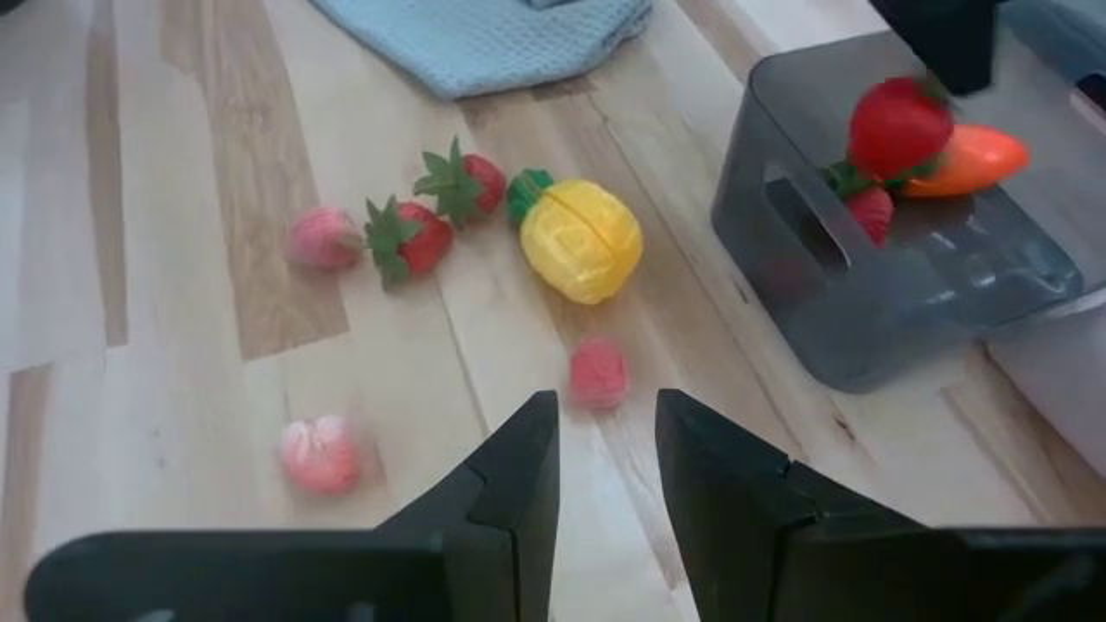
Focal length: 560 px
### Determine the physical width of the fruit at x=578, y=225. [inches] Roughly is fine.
2 in or so.

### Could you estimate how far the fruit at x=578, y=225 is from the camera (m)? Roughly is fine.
It's 0.24 m away.

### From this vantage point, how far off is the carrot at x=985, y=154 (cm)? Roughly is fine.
I'd say 29 cm.

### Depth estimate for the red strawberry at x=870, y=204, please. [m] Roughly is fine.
Around 0.28 m.

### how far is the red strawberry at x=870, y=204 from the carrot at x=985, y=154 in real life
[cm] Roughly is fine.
Roughly 8 cm.

